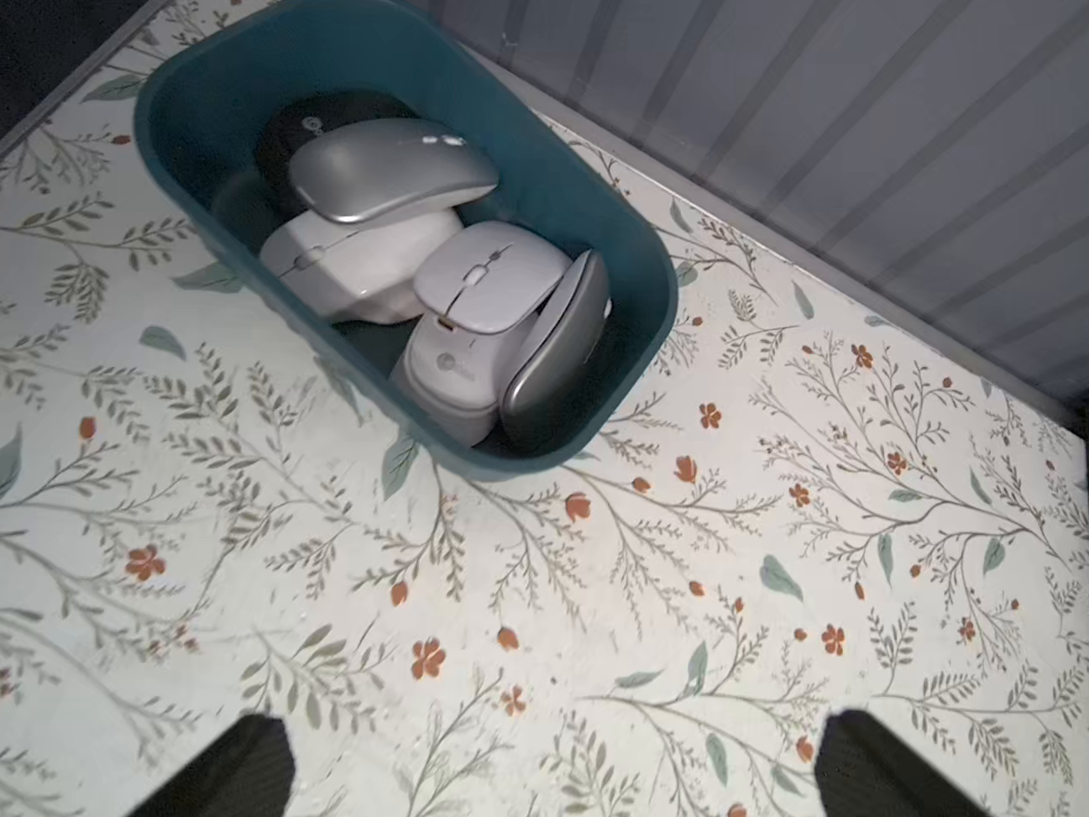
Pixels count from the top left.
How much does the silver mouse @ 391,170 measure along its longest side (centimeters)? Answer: close to 10.2cm
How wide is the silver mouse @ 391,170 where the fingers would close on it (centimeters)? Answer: About 5.3cm across.
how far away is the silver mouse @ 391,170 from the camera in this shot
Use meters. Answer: I'd say 0.281m.
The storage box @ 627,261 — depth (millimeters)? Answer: Estimated at 318mm.
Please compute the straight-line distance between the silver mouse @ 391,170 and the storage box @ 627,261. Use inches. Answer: Straight line: 5.2in.
